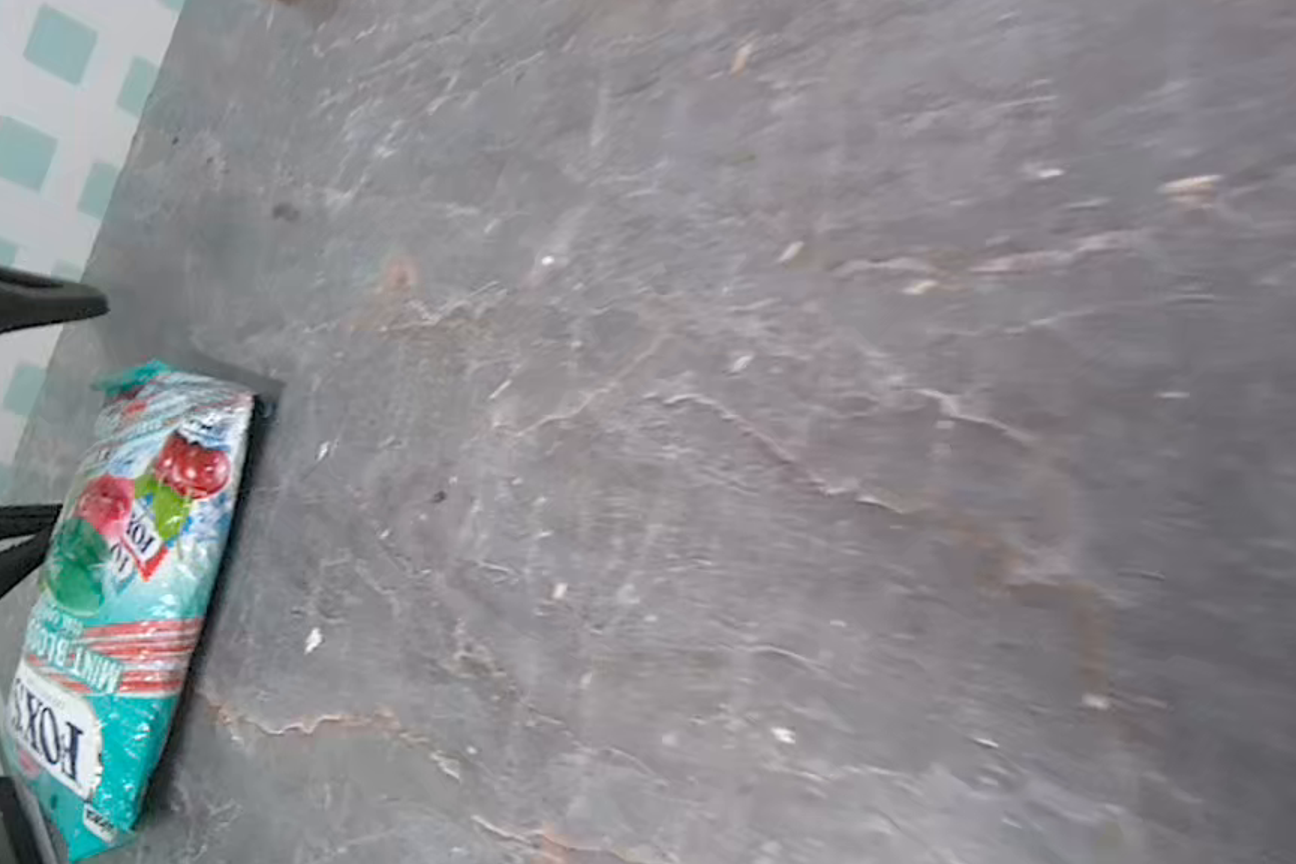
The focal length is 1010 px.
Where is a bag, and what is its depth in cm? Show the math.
Position in the image: (144, 518)
Edges: (52, 818), (189, 374)
Size in the image = sqrt((189 - 52)**2 + (818 - 374)**2) = 465 px
Actual size ~ 16.5 cm
Depth = focal length * actual size / size in the image = 1010 * 16.5 / 465 = 35.8 cm
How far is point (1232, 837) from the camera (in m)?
0.143
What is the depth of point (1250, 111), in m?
0.163
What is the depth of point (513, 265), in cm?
28.6
